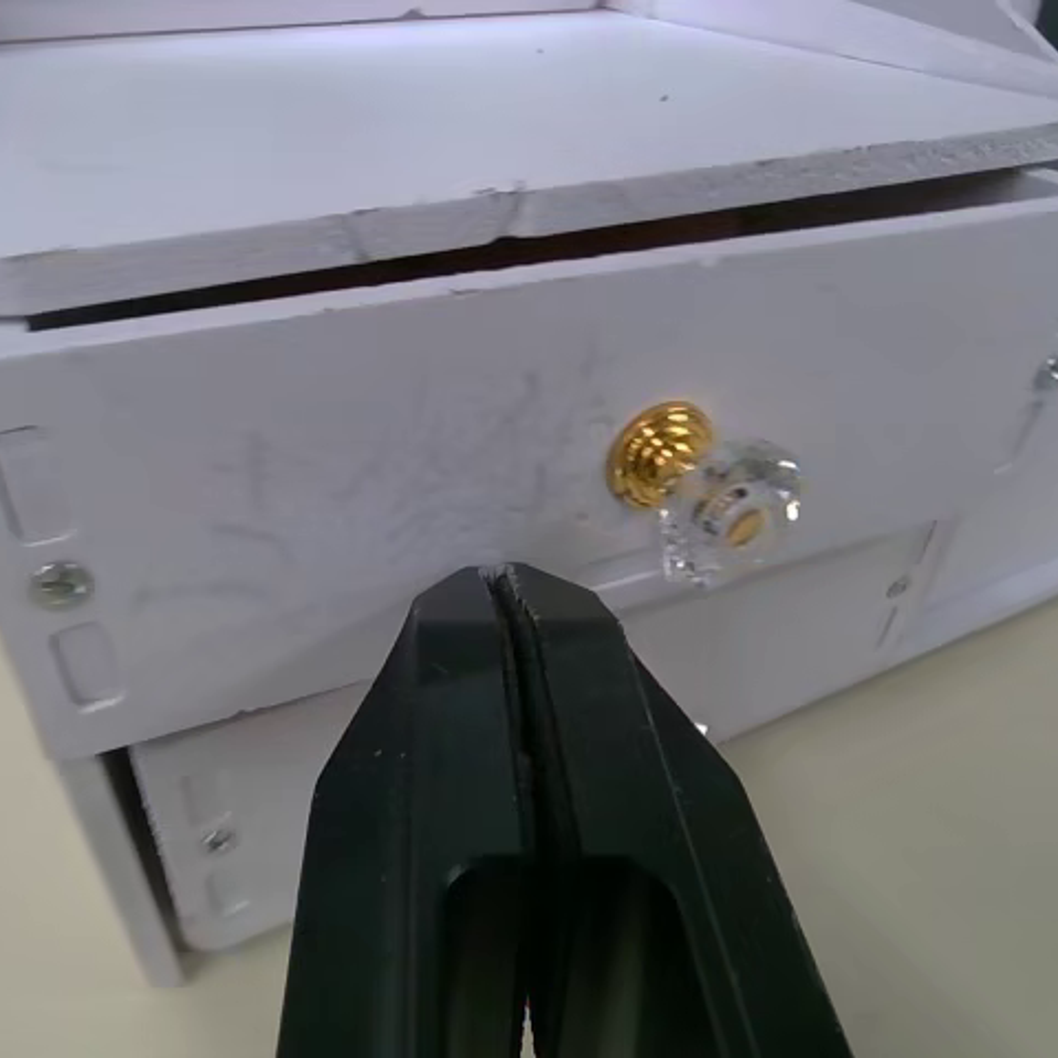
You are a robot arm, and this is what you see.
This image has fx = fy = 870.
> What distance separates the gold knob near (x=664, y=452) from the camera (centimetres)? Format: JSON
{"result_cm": 9.7}
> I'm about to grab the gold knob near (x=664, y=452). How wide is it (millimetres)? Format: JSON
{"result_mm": 13}
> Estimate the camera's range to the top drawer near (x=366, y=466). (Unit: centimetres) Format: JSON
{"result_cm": 8.5}
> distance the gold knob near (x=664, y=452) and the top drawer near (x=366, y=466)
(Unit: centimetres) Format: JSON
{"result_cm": 3.5}
